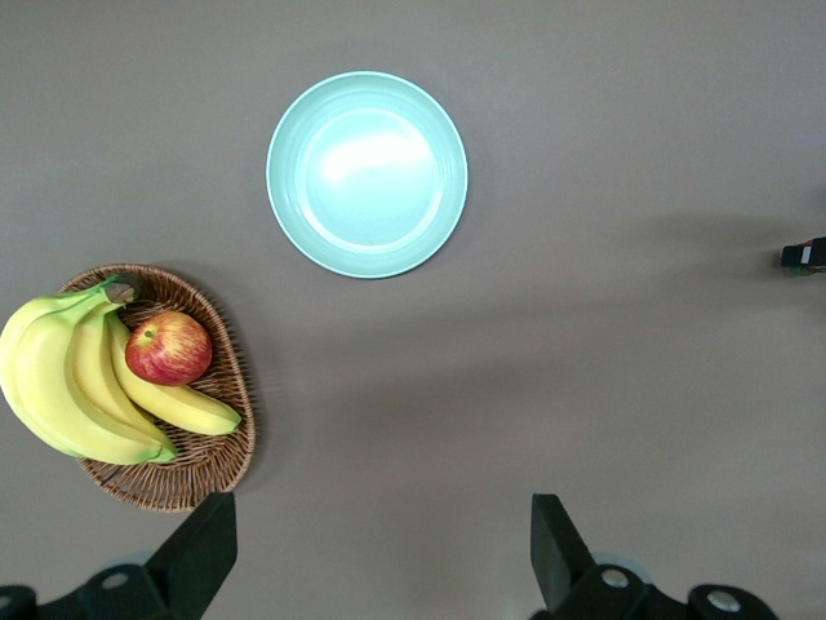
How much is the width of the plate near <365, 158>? 7.7 inches
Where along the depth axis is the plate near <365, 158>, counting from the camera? 19.9 inches
